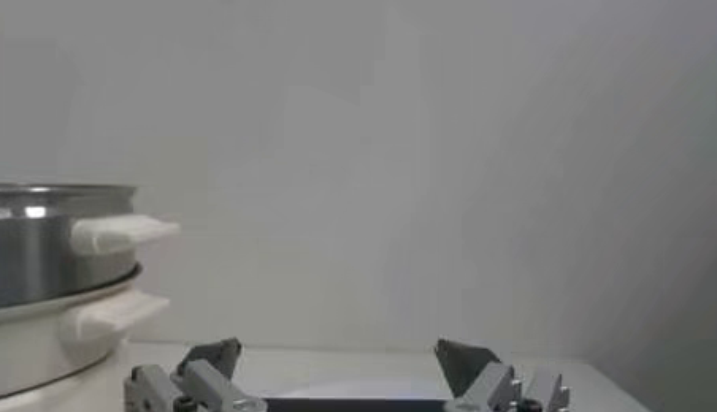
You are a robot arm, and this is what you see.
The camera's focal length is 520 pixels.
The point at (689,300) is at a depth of 69 centimetres.
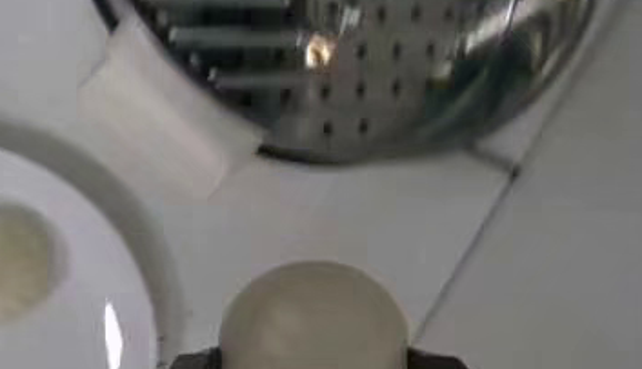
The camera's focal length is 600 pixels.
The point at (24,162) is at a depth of 40 centimetres.
